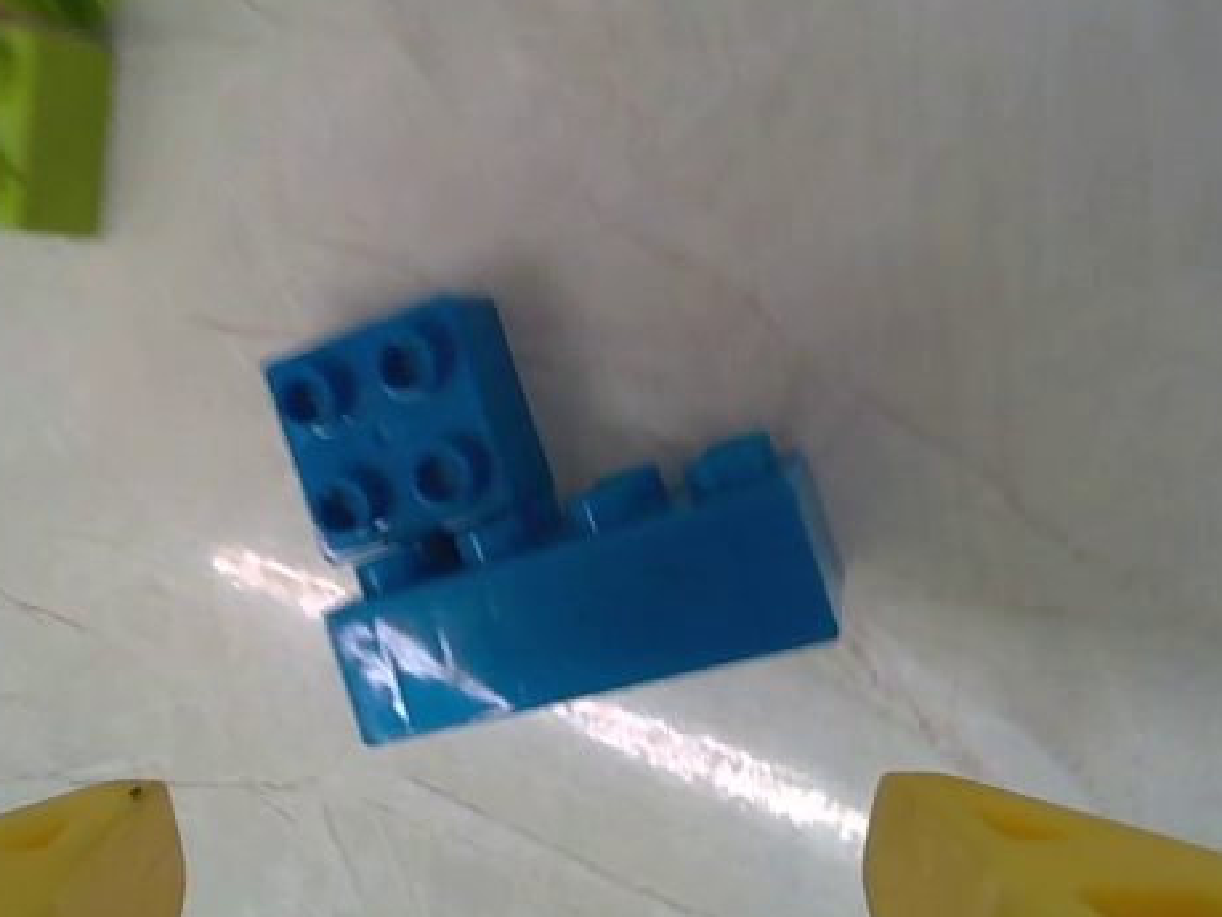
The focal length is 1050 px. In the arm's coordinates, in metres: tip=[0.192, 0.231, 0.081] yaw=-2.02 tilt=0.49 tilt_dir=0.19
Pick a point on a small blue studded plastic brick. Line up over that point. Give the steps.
Small blue studded plastic brick: pixel (405, 421)
Going straight down, the gripper lands at: (610, 703)
Offset right in the picture ≈ -0.032 m
Offset up in the picture ≈ 0.034 m
Picture right, in the arm's axes = (cos(yaw), sin(yaw)) = (cos(-2.02), sin(-2.02)) = (-0.434, -0.901)
Picture up, in the arm's axes = (-sin(yaw), cos(yaw)) = (0.901, -0.434)
Move = offset right * picture right + offset up * picture up = -0.032 * (-0.434, -0.901) + 0.034 * (0.901, -0.434) = (0.045, 0.014) m
Goal = tip + move = (0.192, 0.231) + (0.045, 0.014) = (0.237, 0.245) m
Length of the move = sqrt(0.045^2 + 0.014^2) = 0.047 m
Lined up already (within 0.02 m)? 0.047 >= 0.02, so no
